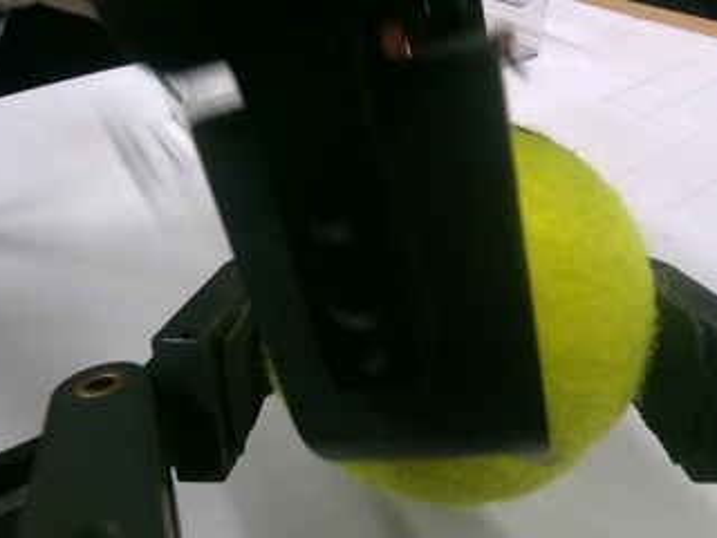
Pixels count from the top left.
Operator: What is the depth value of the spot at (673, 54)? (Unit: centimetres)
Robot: 32.9
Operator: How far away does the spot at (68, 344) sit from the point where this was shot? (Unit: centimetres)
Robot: 18.8
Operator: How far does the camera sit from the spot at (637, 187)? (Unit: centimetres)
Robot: 22.3
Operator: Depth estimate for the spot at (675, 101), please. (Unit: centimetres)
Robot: 27.9
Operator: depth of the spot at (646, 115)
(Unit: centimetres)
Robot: 27.1
